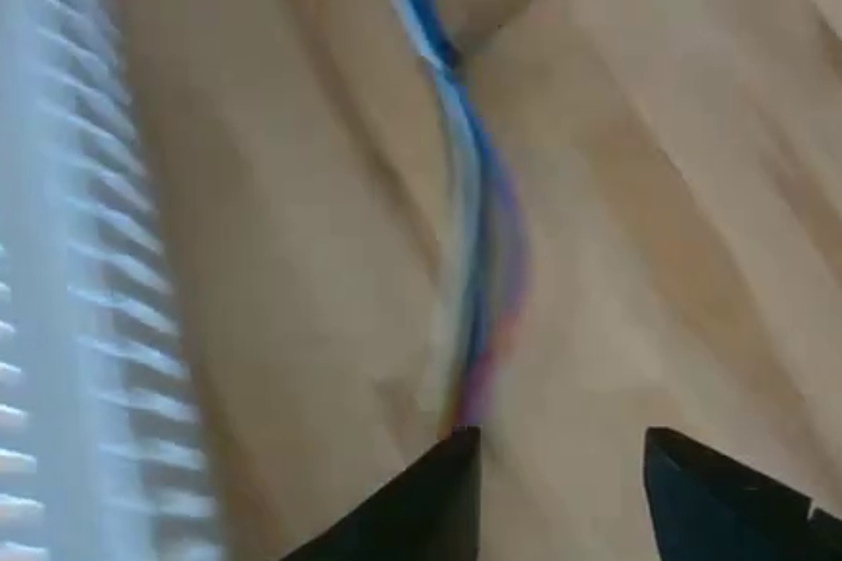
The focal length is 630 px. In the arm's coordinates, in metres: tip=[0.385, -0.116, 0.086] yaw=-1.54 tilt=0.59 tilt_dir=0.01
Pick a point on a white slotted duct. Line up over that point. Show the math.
White slotted duct: pixel (18, 244)
Going straight down, the gripper lands at: (531, 477)
Error right in the picture ≈ -0.165 m
Error up in the picture ≈ 0.072 m
Picture right, in the arm's axes = (cos(yaw), sin(yaw)) = (cos(-1.54), sin(-1.54)) = (0.031, -1.000)
Picture up, in the arm's axes = (-sin(yaw), cos(yaw)) = (1.000, 0.031)
Move = error right * picture right + error up * picture up = -0.165 * (0.031, -1.000) + 0.072 * (1.000, 0.031) = (0.067, 0.167) m
Goal = tip + move = (0.385, -0.116) + (0.067, 0.167) = (0.452, 0.051) m
Length of the move = sqrt(0.067^2 + 0.167^2) = 0.180 m
Lined up to begin with (within 0.02 m)? 0.180 >= 0.02, so no
